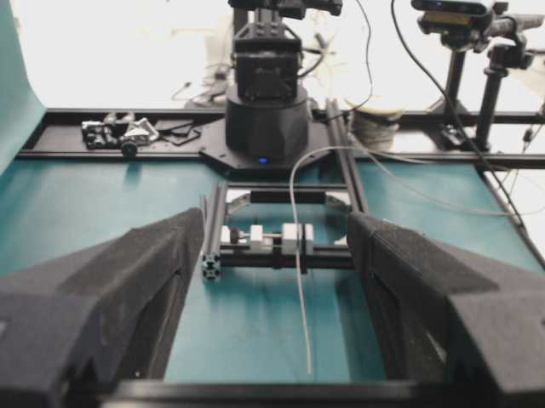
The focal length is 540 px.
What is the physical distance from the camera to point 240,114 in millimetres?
738

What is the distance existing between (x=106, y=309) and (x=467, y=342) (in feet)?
0.210

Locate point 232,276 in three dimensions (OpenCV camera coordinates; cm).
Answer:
(-3.3, 8.1, 57.8)

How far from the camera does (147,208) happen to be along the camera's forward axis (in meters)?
0.689

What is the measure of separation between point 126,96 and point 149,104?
9.3 centimetres

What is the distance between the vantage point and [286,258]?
1.832 ft

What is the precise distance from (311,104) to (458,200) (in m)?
0.324

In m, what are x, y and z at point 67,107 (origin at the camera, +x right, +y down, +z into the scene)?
(-0.335, -0.160, 0.926)

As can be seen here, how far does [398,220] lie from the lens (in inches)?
26.64

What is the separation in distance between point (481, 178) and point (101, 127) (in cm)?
57.5

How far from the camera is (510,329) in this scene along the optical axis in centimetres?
8.9

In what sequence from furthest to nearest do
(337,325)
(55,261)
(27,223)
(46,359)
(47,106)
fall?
(47,106) → (27,223) → (337,325) → (55,261) → (46,359)

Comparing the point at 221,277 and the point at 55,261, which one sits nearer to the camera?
the point at 55,261

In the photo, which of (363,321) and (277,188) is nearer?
(363,321)

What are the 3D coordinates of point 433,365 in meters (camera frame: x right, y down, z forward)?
(0.039, 0.038, 0.124)

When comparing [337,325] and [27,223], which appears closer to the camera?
[337,325]

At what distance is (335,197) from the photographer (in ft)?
2.185

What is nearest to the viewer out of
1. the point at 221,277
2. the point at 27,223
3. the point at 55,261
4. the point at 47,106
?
the point at 55,261

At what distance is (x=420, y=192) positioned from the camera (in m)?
0.737

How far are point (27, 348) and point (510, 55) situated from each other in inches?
32.21

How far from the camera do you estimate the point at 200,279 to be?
1.880ft

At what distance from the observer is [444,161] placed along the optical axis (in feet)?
2.658

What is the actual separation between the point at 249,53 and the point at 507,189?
1.317 ft
